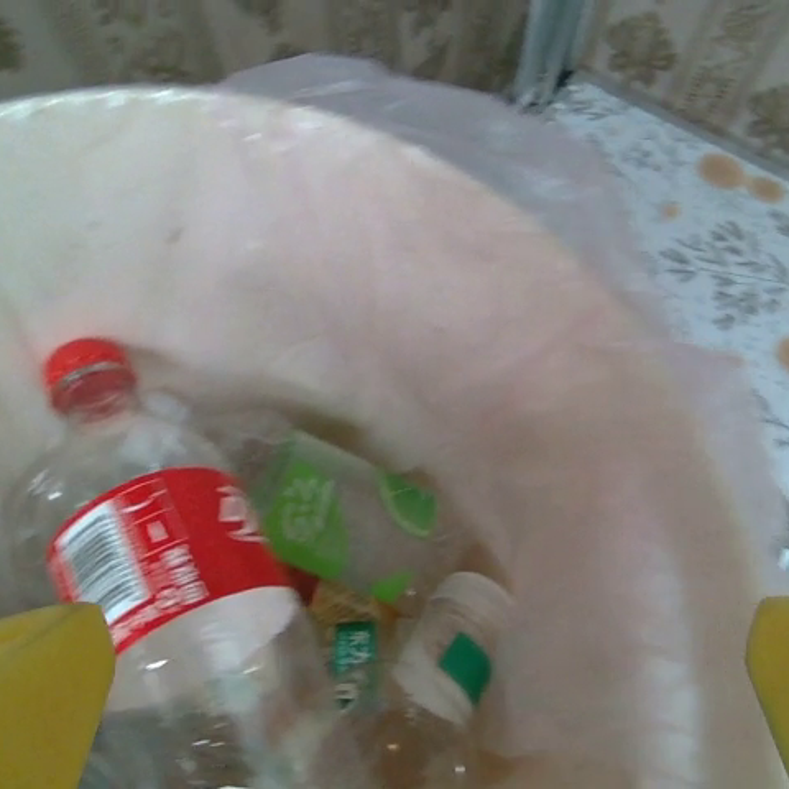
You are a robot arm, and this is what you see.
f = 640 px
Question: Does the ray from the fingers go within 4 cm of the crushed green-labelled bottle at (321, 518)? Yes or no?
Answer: No.

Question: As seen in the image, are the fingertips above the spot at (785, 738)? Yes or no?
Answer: Yes.

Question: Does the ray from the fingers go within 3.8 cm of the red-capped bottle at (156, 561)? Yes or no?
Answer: No.

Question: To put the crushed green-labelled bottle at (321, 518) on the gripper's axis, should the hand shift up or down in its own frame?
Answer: down

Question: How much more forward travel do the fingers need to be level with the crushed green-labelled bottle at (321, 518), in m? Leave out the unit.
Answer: 0.157

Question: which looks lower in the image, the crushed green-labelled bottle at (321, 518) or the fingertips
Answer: The fingertips.

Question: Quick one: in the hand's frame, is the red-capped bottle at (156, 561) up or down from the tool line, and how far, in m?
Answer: down 0.047

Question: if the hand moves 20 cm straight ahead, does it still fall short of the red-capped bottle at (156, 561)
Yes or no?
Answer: No.

